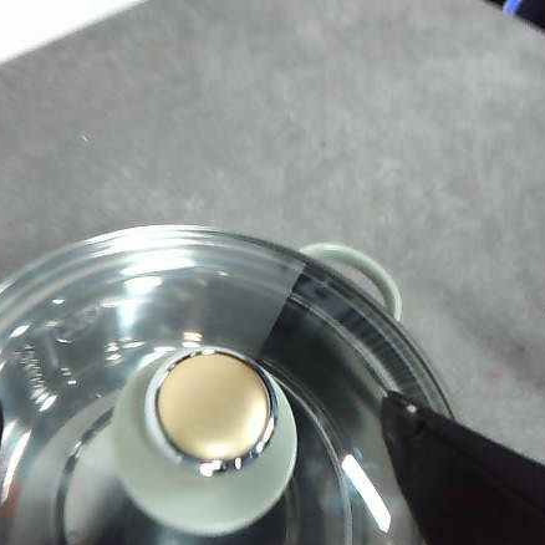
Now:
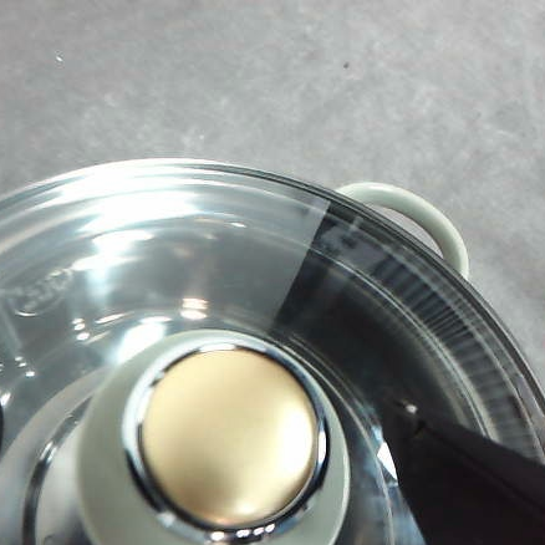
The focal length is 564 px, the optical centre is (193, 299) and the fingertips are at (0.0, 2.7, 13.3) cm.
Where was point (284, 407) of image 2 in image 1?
[249, 390]
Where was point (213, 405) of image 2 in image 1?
[203, 387]
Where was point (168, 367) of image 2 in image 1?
[176, 362]
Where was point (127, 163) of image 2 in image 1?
[144, 228]
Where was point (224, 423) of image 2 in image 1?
[210, 399]
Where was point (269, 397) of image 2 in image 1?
[239, 384]
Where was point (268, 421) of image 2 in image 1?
[238, 398]
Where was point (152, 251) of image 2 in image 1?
[162, 294]
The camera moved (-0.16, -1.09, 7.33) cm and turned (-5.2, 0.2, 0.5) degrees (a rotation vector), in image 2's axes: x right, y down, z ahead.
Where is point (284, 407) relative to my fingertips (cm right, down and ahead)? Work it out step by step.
In image 1: (249, 390)
Lens distortion: small
With the camera's turn undone = (249, 390) rotated by (5.2, -0.2, -0.5) degrees = (247, 338)
Disparity in y = 338 - 407 = -69 px
Pixels from centre = 338 - 299 = 39 px
Depth = (focal length * move down - pixels from centre * move ahead) / disparity = (564 * (-1.09) - 39 * 7.33) / (-69) = (-614.76 - 285.87) / (-69) = -900.63 / (-69) = 13.1 cm
Right of the camera = (x - centre x) * depth / focal length = (284 - 193) * 13.1 / 564 = 2.1 cm
Down from the camera = (y - centre y) * depth / focal length = (407 - 299) * 13.1 / 564 = 2.5 cm
From the fingertips = (right, down, depth) - fingertips = (2.1, 2.5, 13.1) - (0.0, 2.7, 13.3) = (2.1, -0.2, -0.2) cm
Between the fingers? maybe
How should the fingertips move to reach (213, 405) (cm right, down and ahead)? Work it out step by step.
In image 1: (203, 387)
Lens distortion: small
With the camera's turn undone = (203, 387) rotated by (5.2, -0.2, -0.5) degrees = (201, 335)
Disparity in y = 335 - 405 = -70 px
Pixels from centre = 335 - 299 = 36 px
Depth = (focal length * move down - pixels from centre * move ahead) / disparity = (564 * (-1.09) - 36 * 7.33) / (-70) = (-614.76 - 263.88) / (-70) = -878.64 / (-70) = 12.6 cm
Right of the camera = (x - centre x) * depth / focal length = (213 - 193) * 12.6 / 564 = 0.4 cm
Down from the camera = (y - centre y) * depth / focal length = (405 - 299) * 12.6 / 564 = 2.4 cm
From the fingertips = (right, down, depth) - fingertips = (0.4, 2.4, 12.6) - (0.0, 2.7, 13.3) = (0.4, -0.3, -0.7) cm
Between the fingers? yes
